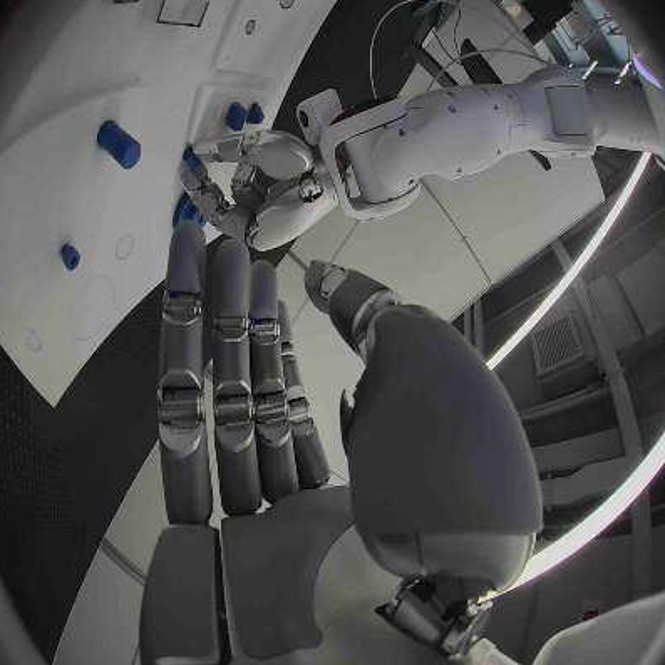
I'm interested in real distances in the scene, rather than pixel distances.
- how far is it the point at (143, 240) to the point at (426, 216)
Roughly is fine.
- The vector from the point at (143, 240) to the point at (426, 216) has a length of 1238 millimeters.
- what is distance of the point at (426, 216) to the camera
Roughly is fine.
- Measured from the camera, the point at (426, 216) is 1117 millimeters away.
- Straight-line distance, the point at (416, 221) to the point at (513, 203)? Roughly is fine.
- The 3D distance between the point at (416, 221) and the point at (513, 203) comes to 579 millimeters.
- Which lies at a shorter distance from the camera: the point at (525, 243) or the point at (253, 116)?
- Of the point at (525, 243) and the point at (253, 116), the shallower in depth is the point at (253, 116).
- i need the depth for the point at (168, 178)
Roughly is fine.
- The distance from the camera to the point at (168, 178) is 178 millimeters.
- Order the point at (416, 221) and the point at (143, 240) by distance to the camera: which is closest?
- Checking the point at (416, 221) against the point at (143, 240), the one with less depth is the point at (143, 240).
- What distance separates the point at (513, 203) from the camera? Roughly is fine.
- The camera is separated from the point at (513, 203) by 948 millimeters.
